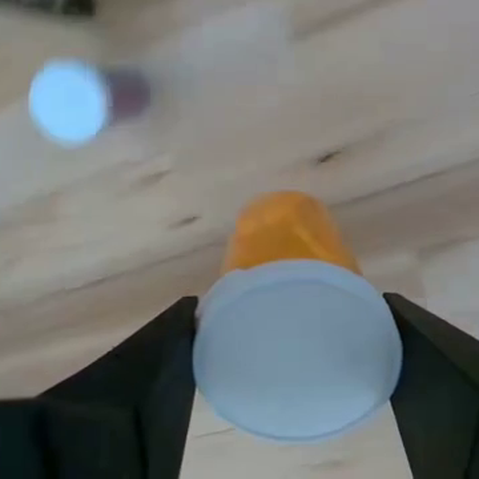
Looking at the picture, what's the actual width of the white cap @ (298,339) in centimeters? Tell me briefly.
About 4.2 centimetres, judging by the image.
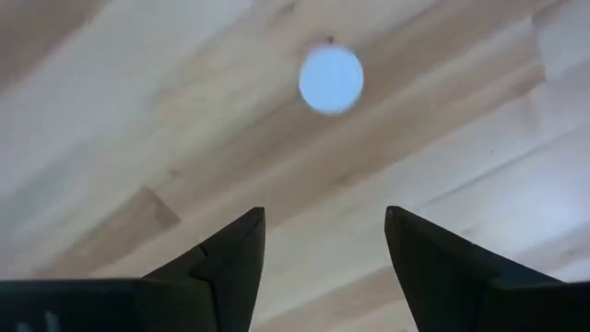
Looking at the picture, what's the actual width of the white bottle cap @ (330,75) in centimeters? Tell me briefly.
About 2.7 centimetres, judging by the image.
